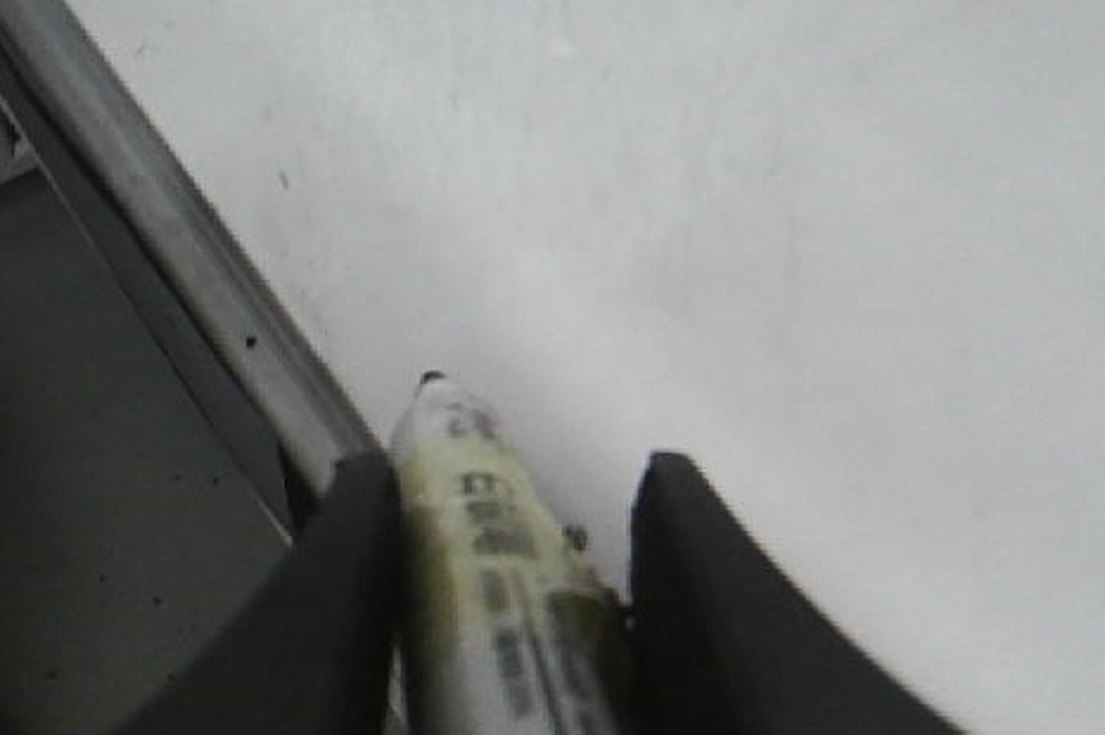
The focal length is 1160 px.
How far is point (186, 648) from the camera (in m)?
1.066
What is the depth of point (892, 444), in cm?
21.2
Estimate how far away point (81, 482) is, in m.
1.137
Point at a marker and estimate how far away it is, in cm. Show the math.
Location: (508, 620)
Edges: (411, 609), (604, 587)
Apparent size = √((604 − 411)² + (609 − 587)²) = 194 px
True size ≈ 1.6 cm
Depth = focal length × true size ÷ apparent size = 1160 × 1.6 ÷ 194 = 9.6 cm
